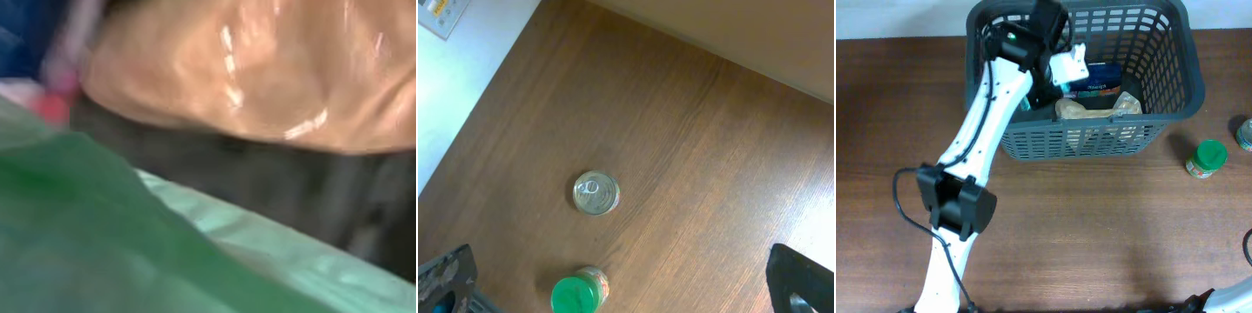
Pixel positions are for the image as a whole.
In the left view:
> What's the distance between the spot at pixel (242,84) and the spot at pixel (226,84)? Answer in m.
approximately 0.006 m
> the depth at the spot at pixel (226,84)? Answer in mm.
approximately 194 mm
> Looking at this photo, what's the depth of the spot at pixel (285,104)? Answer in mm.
approximately 201 mm
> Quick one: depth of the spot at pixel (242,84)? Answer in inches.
approximately 7.7 in
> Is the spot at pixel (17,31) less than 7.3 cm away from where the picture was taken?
no
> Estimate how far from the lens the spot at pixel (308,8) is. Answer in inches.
approximately 7.7 in
